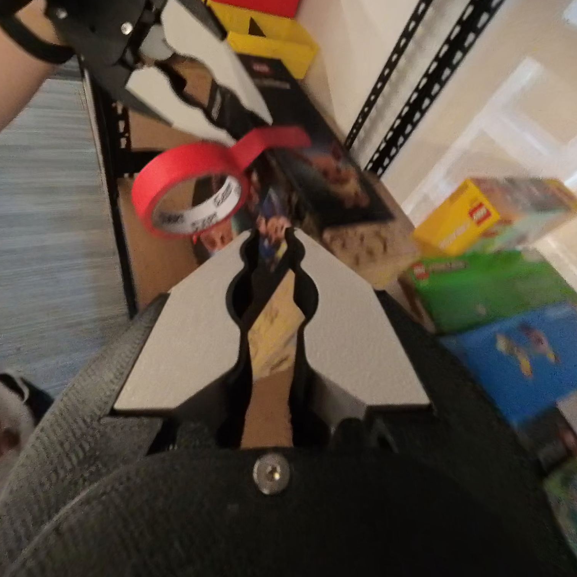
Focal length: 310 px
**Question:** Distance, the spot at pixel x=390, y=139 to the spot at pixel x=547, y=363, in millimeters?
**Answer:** 588 millimeters.

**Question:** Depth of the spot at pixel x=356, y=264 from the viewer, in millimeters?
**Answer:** 195 millimeters.

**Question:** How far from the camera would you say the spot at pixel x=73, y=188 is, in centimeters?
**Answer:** 180.1 centimeters.

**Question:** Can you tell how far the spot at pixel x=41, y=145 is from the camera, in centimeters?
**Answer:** 187.5 centimeters.

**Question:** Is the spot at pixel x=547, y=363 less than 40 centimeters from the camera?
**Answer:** Yes.

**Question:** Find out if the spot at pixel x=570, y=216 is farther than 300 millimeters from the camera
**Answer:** Yes.

